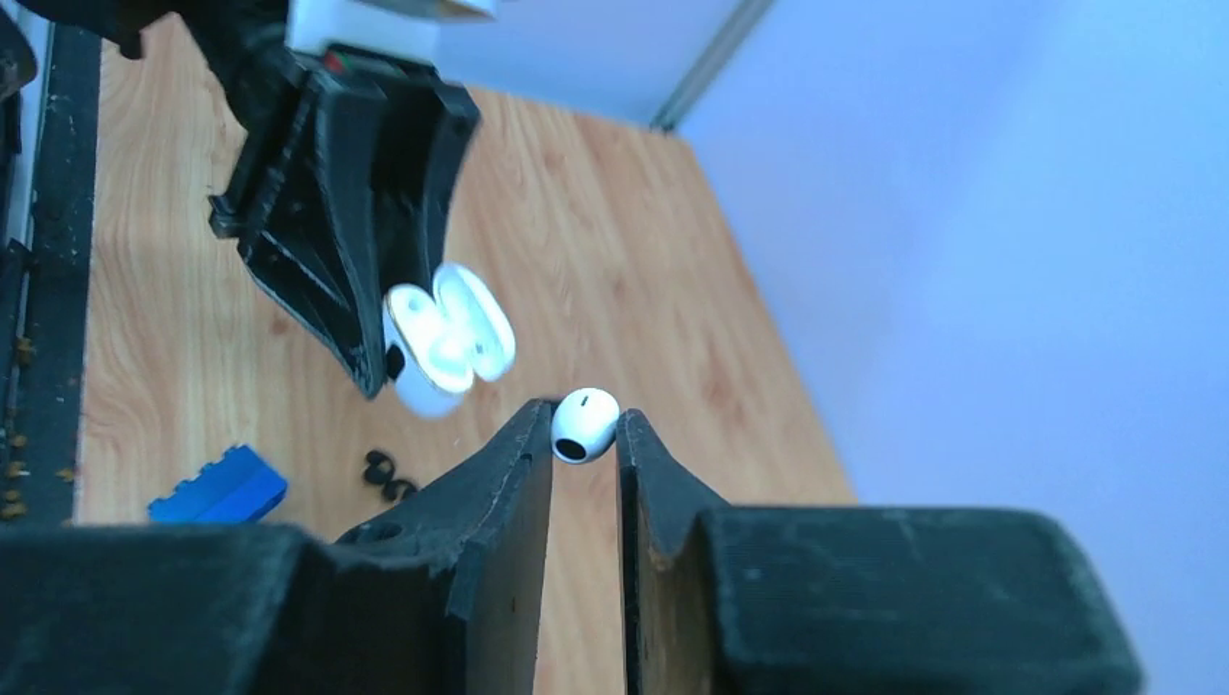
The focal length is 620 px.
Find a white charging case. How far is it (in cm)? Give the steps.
Pixel: (450, 336)
Endpoints: (389, 366), (502, 310)
Size in pixels = √((502 - 389)² + (366 - 310)²) = 126 px
Actual size ≈ 5.0 cm
Depth = focal length × actual size / size in pixels = 620 × 5.0 / 126 = 24.6 cm
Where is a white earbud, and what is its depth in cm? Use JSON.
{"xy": [586, 416], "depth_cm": 13.8}
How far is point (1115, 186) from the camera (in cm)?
53.4
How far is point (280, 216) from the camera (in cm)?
24.3
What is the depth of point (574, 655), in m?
0.46
